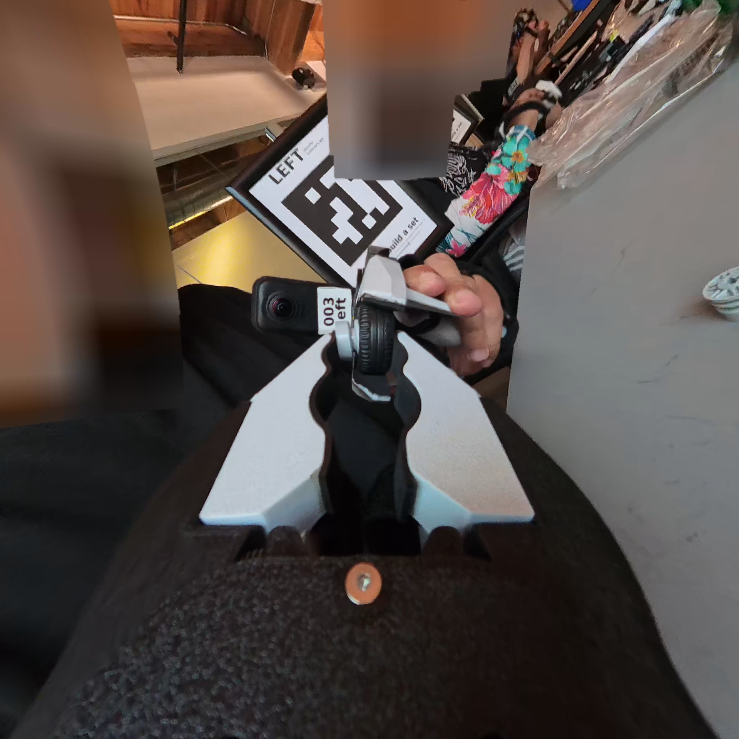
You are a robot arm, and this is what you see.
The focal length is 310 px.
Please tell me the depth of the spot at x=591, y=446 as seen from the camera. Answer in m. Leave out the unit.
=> 0.145
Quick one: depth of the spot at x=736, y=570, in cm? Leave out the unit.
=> 8.6
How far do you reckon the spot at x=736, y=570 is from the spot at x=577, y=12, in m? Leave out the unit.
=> 2.994
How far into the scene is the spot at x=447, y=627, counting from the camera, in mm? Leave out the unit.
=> 45
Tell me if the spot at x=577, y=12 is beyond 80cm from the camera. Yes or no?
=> Yes.
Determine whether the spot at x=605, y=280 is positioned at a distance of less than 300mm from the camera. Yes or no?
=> Yes.
